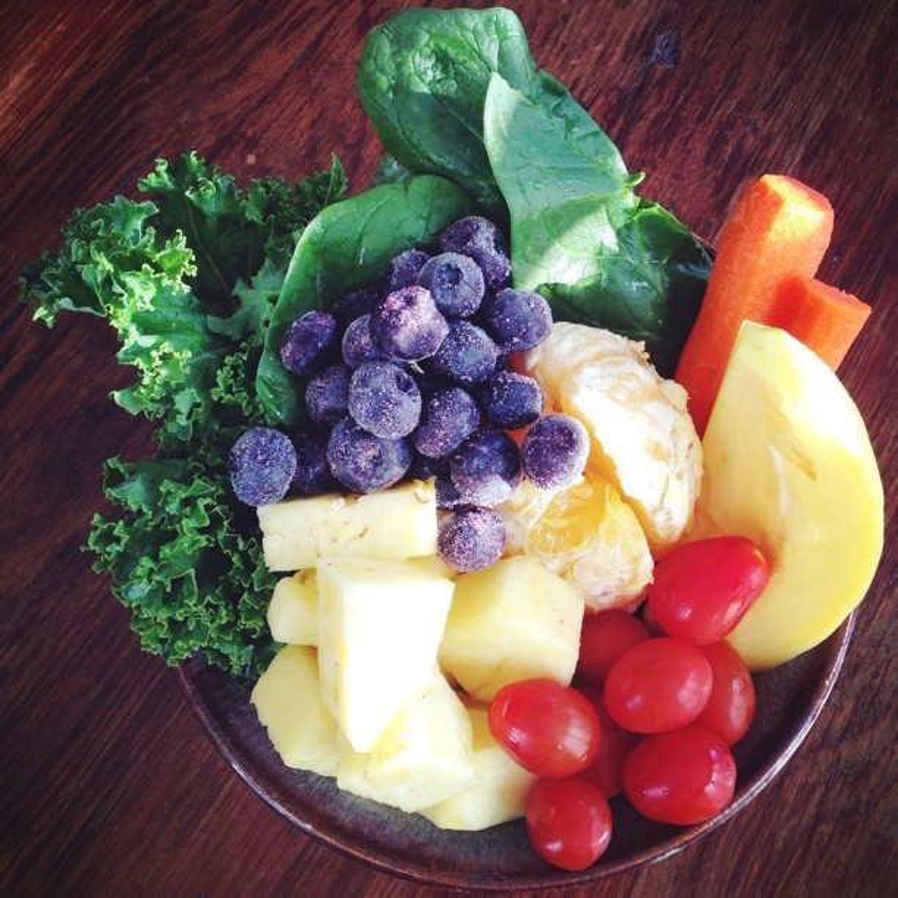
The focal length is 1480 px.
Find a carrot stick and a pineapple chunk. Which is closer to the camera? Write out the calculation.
Carrot stick: pixel (752, 275), depth ≈ 33.4 cm
Pineapple chunk: pixel (376, 639), depth ≈ 29.7 cm
Comparison: 29.7 < 33.4
Closer to the camera: pineapple chunk
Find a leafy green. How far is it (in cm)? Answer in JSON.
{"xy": [184, 386], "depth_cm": 31.9}
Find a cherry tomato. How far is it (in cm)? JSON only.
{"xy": [706, 587], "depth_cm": 31.1}
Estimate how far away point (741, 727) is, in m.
0.319
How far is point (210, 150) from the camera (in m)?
0.387
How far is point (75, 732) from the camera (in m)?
0.366
